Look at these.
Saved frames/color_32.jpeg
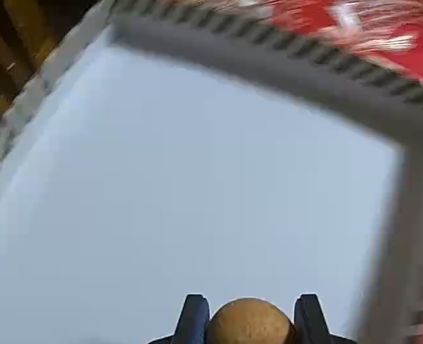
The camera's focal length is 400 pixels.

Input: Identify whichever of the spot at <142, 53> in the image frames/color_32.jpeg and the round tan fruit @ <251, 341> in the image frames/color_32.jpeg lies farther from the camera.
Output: The spot at <142, 53> in the image frames/color_32.jpeg
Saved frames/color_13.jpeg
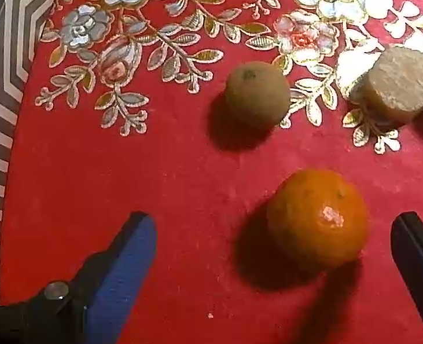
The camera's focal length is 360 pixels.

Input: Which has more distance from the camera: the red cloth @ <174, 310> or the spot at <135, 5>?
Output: The spot at <135, 5>
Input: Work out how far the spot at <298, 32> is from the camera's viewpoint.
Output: Approximately 5.8 inches
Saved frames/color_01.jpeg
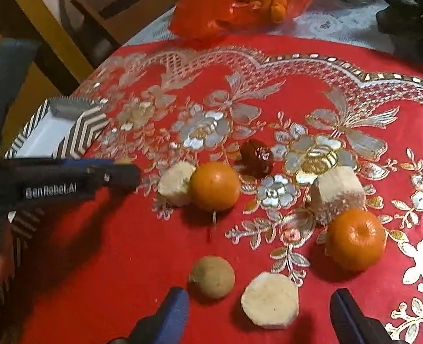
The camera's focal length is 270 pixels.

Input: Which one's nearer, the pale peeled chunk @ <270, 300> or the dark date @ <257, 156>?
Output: The pale peeled chunk
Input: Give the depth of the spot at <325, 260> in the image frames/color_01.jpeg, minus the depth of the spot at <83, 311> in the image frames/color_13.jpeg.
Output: 2.4 inches
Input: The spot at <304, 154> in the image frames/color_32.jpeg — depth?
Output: Approximately 8.5 inches
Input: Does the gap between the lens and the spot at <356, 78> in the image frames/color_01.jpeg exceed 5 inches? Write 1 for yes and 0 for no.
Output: 1
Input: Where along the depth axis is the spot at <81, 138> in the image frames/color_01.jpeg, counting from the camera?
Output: Approximately 11.6 inches
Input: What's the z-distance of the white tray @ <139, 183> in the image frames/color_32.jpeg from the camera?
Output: Approximately 8.3 inches
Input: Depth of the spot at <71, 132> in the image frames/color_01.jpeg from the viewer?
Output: Approximately 11.1 inches
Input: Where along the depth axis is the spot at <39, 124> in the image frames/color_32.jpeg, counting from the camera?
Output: Approximately 8.6 inches
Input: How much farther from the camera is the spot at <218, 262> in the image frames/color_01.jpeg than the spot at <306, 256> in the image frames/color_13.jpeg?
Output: 1.3 inches
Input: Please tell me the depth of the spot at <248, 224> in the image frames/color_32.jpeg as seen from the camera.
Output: Approximately 7.8 inches
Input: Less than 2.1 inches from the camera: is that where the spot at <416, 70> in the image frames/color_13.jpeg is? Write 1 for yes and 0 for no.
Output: 0
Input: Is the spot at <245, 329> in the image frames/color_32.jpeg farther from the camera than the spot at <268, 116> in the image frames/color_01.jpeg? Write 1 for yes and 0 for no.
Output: 0
